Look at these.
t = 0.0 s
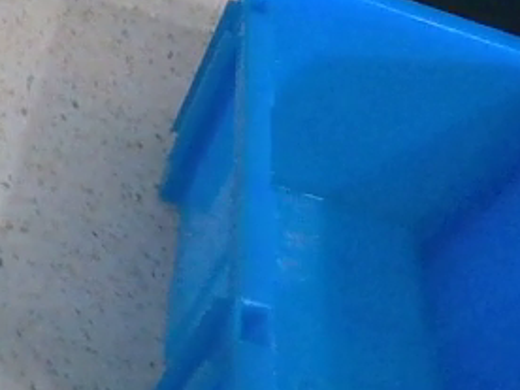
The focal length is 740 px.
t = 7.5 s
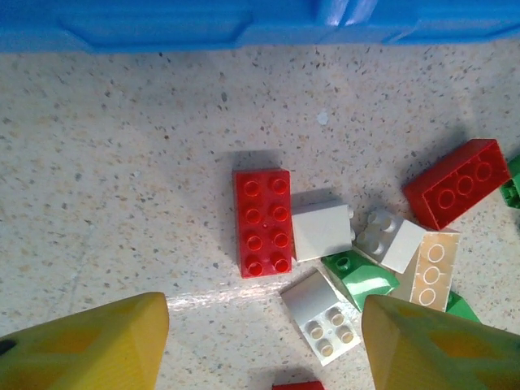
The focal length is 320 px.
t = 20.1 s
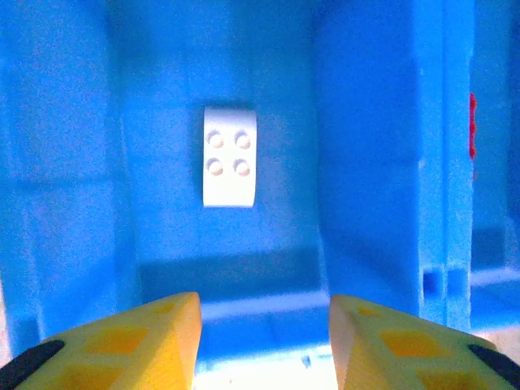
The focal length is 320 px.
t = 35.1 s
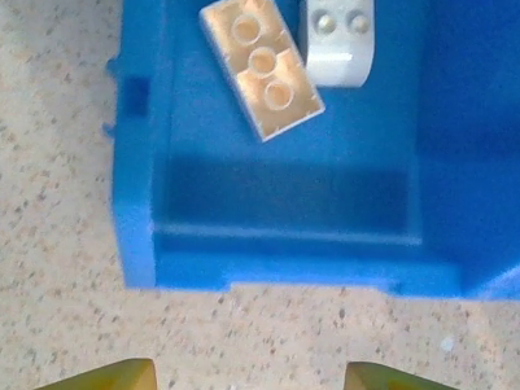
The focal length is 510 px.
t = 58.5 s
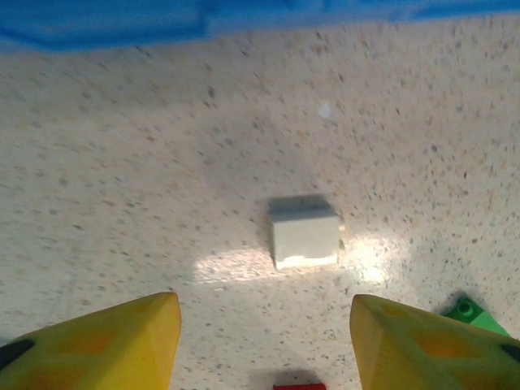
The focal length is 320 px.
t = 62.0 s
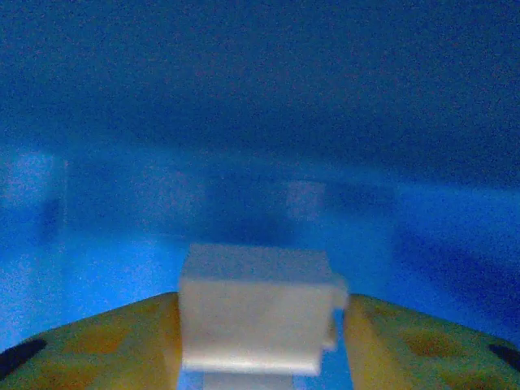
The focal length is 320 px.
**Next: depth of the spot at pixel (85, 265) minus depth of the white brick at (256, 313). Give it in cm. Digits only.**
3.8

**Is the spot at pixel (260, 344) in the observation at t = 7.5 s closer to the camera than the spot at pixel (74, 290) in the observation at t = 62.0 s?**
no

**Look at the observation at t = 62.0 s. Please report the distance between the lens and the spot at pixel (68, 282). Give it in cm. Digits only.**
11.4

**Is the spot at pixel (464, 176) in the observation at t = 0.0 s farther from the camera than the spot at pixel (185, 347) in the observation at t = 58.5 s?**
yes

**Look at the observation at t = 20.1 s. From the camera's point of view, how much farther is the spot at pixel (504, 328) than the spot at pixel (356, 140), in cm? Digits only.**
3.4

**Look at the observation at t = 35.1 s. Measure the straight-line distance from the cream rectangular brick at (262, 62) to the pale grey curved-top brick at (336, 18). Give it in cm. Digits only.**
4.0

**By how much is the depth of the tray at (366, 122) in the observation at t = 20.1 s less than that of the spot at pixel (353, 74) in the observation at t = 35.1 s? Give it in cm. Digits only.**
9.5

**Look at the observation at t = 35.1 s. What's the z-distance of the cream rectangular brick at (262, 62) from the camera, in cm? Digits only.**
22.8

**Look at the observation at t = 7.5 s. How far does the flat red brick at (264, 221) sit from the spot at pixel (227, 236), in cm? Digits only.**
3.1

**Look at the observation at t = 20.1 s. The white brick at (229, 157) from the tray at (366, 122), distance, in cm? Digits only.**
8.0

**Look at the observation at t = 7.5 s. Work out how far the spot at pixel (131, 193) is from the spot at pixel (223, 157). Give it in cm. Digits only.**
5.8

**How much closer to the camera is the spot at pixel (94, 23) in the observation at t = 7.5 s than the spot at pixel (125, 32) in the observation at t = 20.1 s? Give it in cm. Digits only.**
7.0

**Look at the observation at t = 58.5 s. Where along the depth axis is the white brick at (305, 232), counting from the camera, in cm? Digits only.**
17.9

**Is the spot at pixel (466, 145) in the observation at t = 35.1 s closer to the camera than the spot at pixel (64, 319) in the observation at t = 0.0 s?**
yes

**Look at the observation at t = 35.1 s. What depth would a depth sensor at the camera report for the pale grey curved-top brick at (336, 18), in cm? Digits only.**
23.3

